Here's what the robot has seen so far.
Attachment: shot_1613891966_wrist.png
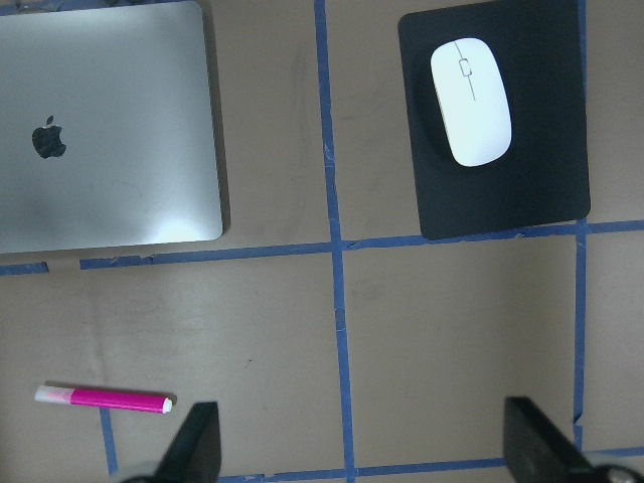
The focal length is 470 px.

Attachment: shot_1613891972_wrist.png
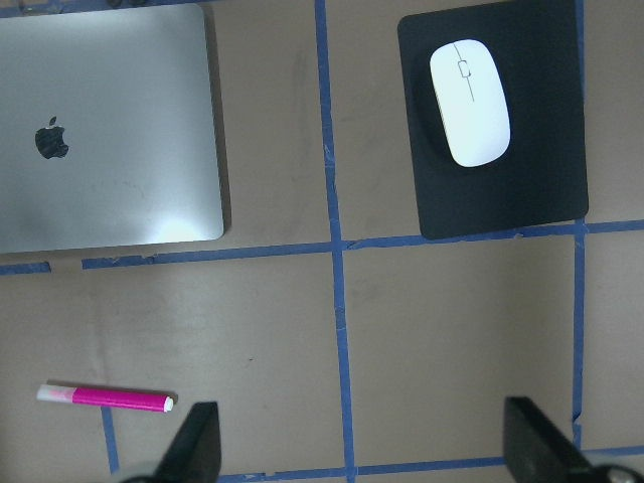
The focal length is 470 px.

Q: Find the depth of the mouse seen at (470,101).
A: About 41.2 centimetres from the camera.
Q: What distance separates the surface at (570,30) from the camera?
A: Its depth is about 42.9 centimetres.
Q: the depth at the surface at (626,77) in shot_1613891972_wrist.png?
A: Around 43.5 centimetres.
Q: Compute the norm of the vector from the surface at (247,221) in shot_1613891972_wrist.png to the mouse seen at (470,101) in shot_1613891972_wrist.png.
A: I get 23.3 centimetres.
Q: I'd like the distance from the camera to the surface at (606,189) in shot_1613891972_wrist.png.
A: Close to 45.0 centimetres.
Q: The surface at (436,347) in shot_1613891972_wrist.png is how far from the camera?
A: Approximately 47.1 centimetres.
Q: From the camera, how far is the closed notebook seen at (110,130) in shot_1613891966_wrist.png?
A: It's 42.9 centimetres away.
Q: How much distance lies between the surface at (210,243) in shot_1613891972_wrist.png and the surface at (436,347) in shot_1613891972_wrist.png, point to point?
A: Around 24.9 centimetres.
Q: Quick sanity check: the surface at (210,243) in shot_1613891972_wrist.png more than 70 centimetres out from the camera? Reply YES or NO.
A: NO
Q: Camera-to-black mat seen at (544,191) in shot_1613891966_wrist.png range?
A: Roughly 44.5 centimetres.
